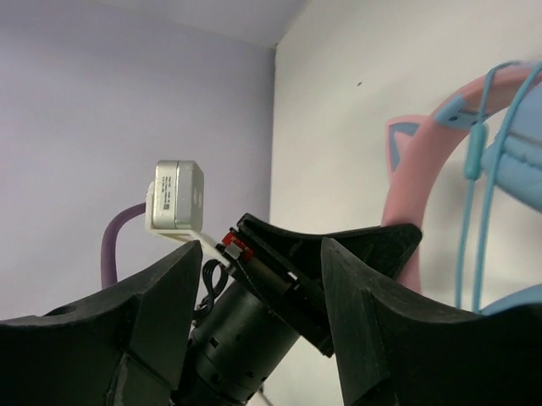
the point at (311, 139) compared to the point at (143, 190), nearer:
point at (311, 139)
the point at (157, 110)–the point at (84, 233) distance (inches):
10.8
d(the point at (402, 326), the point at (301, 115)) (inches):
21.0
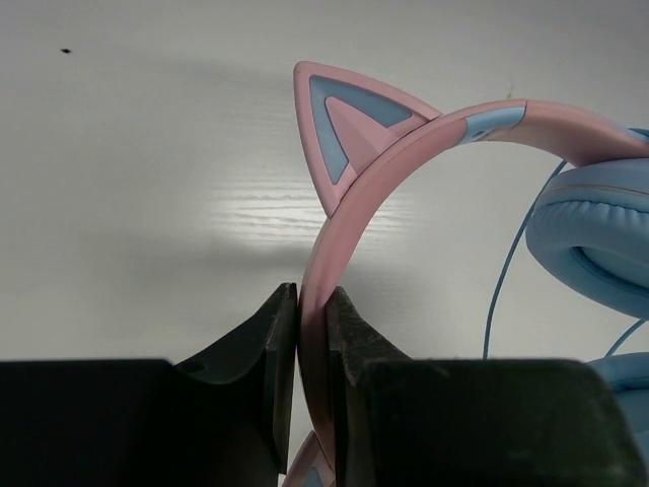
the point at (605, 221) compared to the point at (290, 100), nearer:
point at (605, 221)
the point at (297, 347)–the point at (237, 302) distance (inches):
5.6
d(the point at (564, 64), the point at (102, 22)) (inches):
16.4
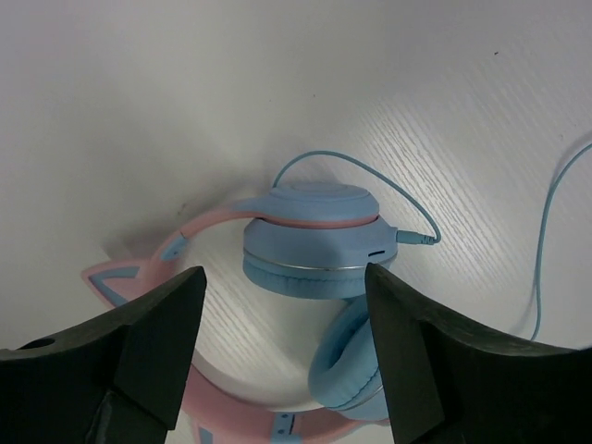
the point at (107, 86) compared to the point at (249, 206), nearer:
point at (249, 206)
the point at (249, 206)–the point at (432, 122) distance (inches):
5.3
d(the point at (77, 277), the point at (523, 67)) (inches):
13.2
